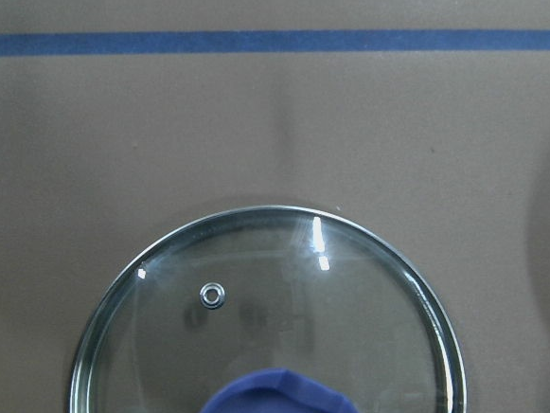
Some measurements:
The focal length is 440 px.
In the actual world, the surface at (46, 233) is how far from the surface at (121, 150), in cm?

4.9 centimeters

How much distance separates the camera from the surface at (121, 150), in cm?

19.6 centimeters

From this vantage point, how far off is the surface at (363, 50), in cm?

20.5 centimeters

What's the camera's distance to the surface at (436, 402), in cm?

20.2 centimeters

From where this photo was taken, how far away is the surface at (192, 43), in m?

0.199 meters

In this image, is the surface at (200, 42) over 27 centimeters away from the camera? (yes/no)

No

